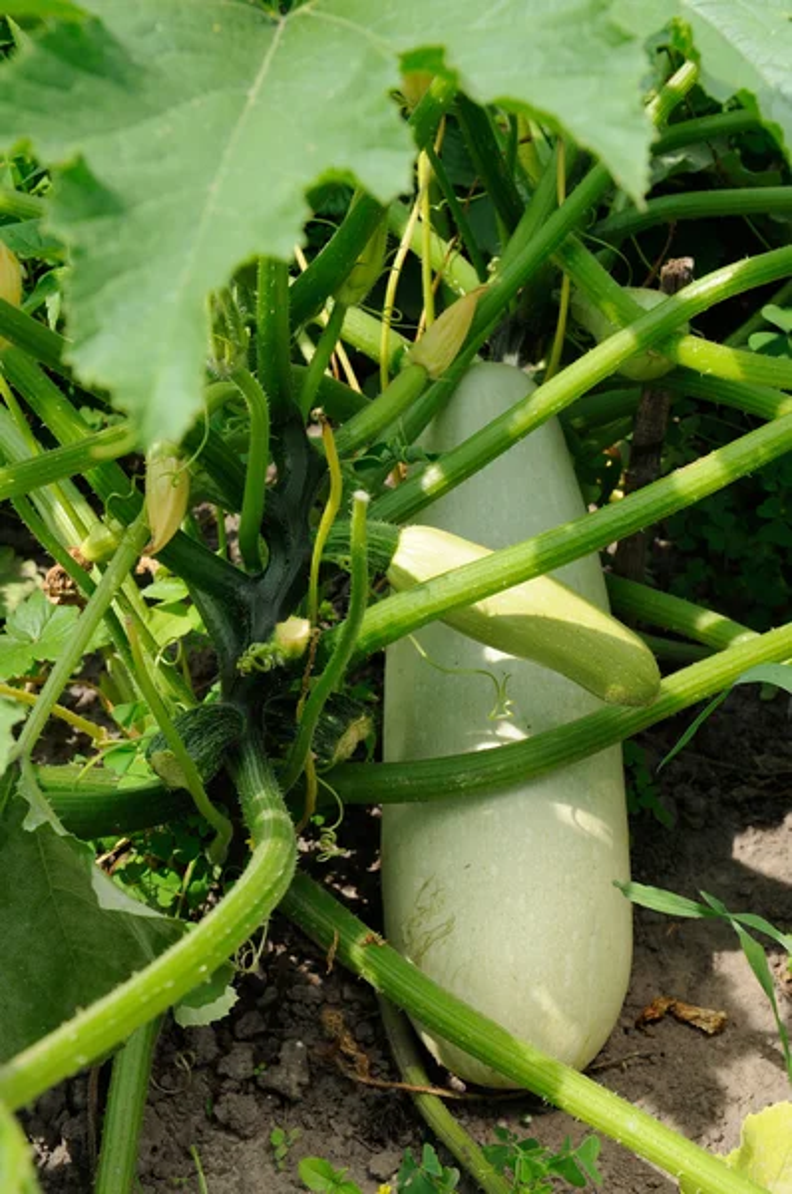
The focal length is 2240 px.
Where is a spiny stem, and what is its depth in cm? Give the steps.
Pixel: (339, 645)
Endpoints: (287, 789), (367, 494)
Size in the image = √((367 - 287)² + (789 - 494)²) = 306 px
True size ≈ 14.0 cm
Depth = focal length × true size / size in the image = 2240 × 14.0 / 306 = 102.5 cm
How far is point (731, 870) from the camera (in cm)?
127.2
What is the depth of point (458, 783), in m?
1.153
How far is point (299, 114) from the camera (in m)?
0.816
